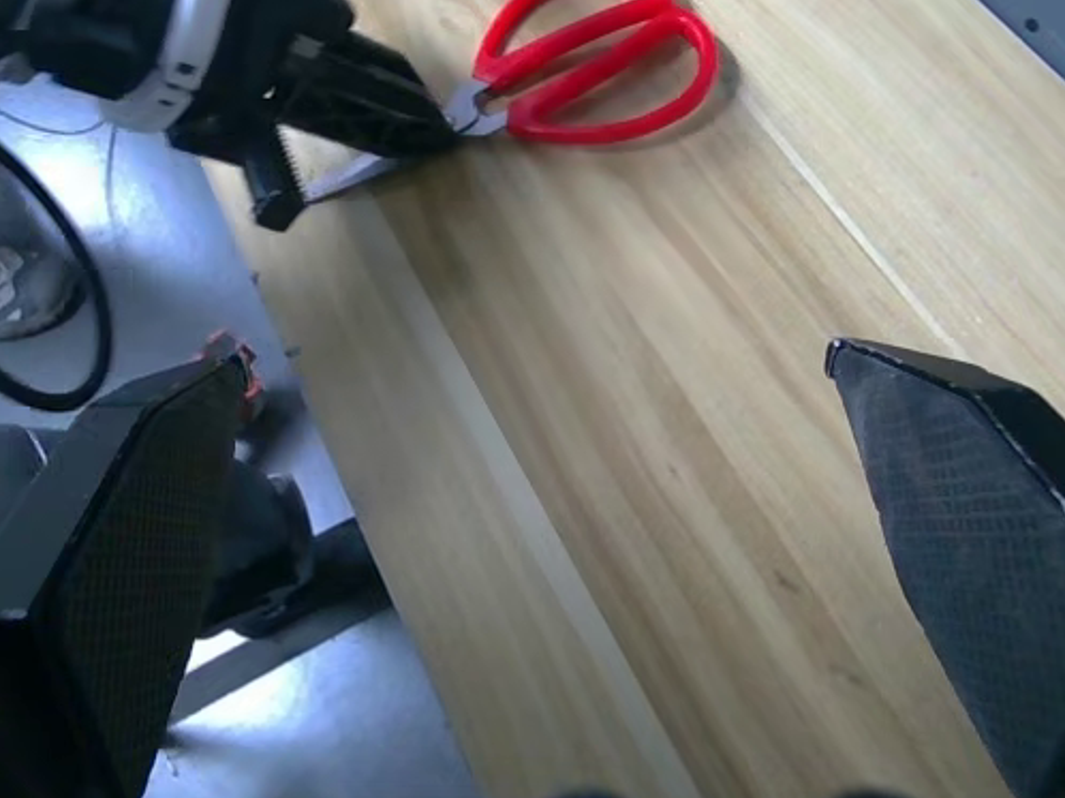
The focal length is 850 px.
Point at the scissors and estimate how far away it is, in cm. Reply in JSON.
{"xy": [501, 69], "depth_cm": 31.9}
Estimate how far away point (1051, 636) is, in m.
0.065
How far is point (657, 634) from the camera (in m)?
0.246
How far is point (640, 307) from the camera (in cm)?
28.6
